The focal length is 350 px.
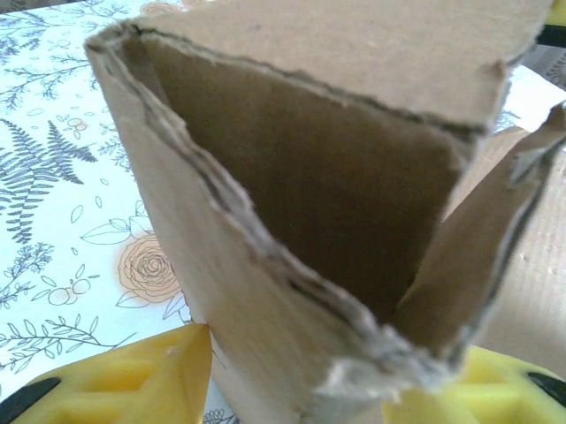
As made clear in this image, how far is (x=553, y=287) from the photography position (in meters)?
0.235

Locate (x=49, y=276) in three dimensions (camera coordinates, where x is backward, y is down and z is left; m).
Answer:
(-0.176, 0.033, 0.122)

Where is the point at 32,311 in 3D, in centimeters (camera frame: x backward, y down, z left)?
(-16.6, 4.8, 12.4)

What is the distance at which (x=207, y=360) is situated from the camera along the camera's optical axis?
91 mm

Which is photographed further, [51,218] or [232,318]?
[51,218]

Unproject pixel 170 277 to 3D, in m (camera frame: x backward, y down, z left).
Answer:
(-0.189, 0.036, 0.064)

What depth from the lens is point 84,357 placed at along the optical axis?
0.160 metres

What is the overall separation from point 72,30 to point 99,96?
0.292 feet

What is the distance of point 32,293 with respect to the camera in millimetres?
170

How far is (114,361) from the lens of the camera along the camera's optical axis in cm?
7.1

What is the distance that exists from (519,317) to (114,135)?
293mm

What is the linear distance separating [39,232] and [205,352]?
0.506 ft

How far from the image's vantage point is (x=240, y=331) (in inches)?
2.84

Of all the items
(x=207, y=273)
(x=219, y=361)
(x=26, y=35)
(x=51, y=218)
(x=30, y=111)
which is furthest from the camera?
(x=26, y=35)

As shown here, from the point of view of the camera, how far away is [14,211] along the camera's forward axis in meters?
0.192

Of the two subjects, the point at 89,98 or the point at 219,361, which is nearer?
the point at 219,361

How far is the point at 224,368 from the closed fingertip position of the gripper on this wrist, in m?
0.039

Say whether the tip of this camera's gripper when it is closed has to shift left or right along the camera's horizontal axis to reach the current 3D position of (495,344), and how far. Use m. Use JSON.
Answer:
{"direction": "right", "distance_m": 0.123}

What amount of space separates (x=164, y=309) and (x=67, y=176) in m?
0.107

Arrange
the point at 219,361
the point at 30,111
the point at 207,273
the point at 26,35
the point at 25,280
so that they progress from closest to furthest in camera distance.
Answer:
1. the point at 207,273
2. the point at 219,361
3. the point at 25,280
4. the point at 30,111
5. the point at 26,35

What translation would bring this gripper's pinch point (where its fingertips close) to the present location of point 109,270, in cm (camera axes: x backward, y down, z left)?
(-9.1, -0.3, 9.7)

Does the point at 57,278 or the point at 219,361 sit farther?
the point at 57,278

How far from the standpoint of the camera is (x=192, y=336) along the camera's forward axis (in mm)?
81

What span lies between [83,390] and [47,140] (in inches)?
8.54

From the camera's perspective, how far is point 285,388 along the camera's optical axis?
2.76 inches

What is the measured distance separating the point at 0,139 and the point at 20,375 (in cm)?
15.0

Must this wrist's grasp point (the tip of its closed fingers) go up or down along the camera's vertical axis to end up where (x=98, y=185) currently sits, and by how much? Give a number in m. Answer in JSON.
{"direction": "up", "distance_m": 0.051}
